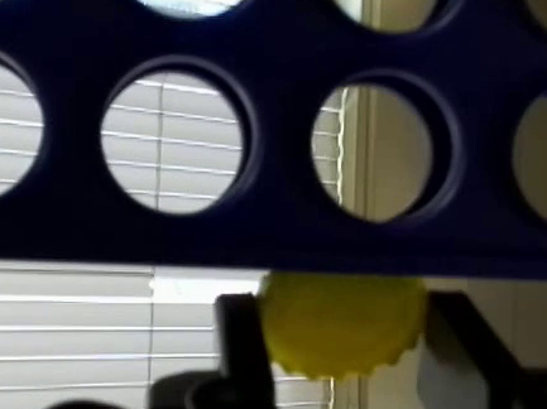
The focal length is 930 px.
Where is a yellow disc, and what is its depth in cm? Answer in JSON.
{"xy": [340, 321], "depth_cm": 16.3}
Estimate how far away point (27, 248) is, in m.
0.152
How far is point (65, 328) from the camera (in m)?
0.677
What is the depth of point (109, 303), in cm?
69.3
